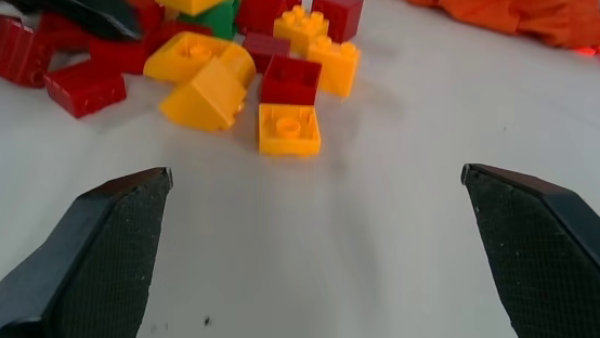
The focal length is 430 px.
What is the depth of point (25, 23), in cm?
26.4
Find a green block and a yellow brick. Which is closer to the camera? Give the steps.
Green block: at (218, 17), depth: about 29.3 cm
Yellow brick: at (339, 61), depth: about 26.4 cm
Depths: 26.4 < 29.3
Closer to the camera: yellow brick
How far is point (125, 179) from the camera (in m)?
0.09
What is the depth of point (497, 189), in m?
0.09
